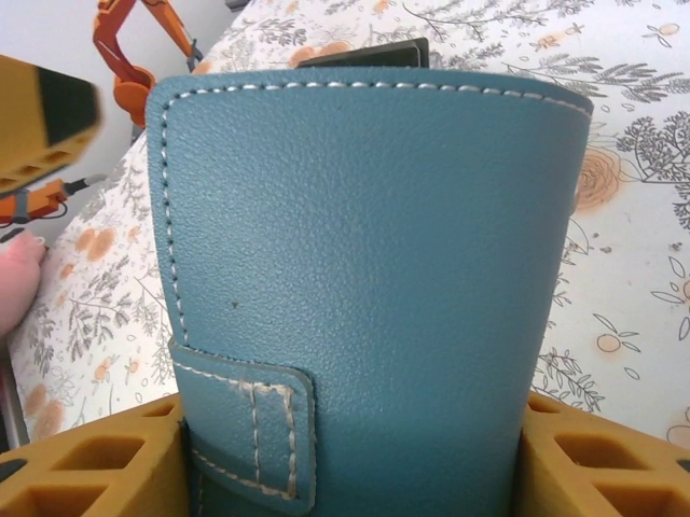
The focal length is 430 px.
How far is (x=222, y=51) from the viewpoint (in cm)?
51.8

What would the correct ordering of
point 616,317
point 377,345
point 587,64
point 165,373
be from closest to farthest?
1. point 377,345
2. point 616,317
3. point 587,64
4. point 165,373

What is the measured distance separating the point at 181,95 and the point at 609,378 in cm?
19.3

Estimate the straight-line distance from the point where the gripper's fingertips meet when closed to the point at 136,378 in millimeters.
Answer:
291

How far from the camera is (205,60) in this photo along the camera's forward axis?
1.748 ft

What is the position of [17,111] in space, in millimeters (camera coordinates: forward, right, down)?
(151, -118, -53)

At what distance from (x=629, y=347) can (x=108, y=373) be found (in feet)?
1.19

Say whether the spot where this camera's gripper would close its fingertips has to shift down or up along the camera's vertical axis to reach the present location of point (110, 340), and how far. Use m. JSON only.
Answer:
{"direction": "down", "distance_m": 0.038}

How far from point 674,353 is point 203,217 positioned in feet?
0.63

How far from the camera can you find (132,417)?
0.253ft

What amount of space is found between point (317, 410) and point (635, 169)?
0.22 m

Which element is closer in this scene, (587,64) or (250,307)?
(250,307)

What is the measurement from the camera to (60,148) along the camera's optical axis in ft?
0.52

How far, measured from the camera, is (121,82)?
22.25 inches

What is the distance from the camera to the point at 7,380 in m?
0.42

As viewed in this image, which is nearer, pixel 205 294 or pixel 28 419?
pixel 205 294

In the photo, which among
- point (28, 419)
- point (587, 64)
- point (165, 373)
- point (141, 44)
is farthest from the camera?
point (141, 44)

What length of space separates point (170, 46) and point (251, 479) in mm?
658

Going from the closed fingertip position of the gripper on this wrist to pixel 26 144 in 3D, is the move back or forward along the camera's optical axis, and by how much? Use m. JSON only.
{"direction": "forward", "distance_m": 0.059}

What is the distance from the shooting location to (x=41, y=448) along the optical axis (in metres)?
0.07

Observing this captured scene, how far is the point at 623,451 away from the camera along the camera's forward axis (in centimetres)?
6.7

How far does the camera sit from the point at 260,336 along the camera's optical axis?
62 mm

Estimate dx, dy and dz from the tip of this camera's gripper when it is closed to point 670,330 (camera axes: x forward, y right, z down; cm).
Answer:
(8.1, 13.4, -0.4)

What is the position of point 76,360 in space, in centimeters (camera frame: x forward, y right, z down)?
(37.8, -24.2, 9.2)

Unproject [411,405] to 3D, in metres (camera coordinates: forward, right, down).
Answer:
(0.060, 0.009, 0.021)

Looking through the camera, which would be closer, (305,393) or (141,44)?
(305,393)

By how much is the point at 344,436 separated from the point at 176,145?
0.05m
